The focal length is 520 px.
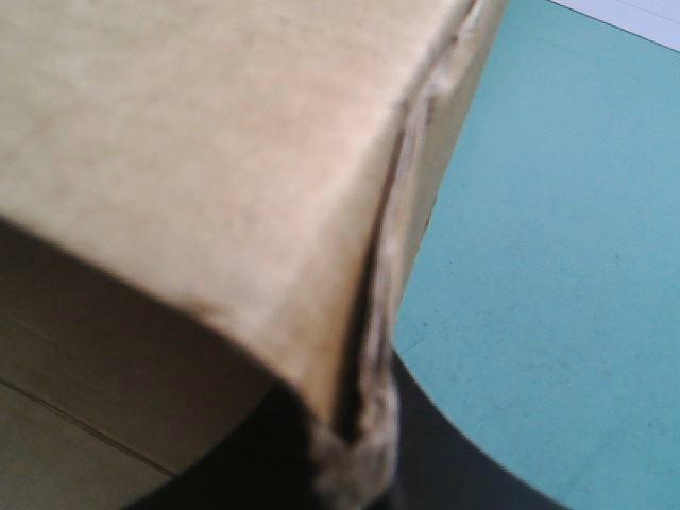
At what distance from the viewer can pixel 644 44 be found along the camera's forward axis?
1.298 feet

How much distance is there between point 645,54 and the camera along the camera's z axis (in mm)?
388

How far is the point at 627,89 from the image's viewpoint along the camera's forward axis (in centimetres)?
36.4

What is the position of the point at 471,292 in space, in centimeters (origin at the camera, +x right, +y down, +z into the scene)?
(6.7, 3.2, 26.5)

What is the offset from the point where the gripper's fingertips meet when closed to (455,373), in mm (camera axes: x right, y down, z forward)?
(52, 33, 119)

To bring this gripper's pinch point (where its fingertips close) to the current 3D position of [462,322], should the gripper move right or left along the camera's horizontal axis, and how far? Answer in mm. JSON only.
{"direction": "right", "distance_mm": 59}

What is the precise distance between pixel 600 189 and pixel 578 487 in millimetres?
169

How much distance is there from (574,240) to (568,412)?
0.10 meters

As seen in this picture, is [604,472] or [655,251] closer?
[604,472]

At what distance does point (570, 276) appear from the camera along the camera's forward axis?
0.28m

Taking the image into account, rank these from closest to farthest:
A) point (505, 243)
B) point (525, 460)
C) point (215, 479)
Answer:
point (215, 479) < point (525, 460) < point (505, 243)

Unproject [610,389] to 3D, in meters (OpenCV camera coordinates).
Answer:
(0.125, 0.073, 0.245)

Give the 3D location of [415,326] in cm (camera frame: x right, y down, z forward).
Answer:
(3.7, 4.6, 25.2)

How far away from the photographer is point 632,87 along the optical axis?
0.37 meters

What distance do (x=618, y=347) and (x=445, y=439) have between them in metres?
0.22

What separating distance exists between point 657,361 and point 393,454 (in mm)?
234

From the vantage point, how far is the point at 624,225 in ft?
0.98

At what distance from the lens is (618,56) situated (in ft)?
1.26

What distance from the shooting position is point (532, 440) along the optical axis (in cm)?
22.8

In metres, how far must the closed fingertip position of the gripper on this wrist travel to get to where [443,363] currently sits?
0.13

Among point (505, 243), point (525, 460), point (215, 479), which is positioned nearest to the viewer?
point (215, 479)

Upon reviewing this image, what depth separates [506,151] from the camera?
32.2cm

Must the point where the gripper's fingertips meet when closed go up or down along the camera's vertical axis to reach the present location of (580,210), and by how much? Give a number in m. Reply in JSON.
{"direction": "up", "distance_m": 0.043}

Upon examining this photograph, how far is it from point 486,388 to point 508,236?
87mm

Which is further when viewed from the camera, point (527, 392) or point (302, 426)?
point (527, 392)
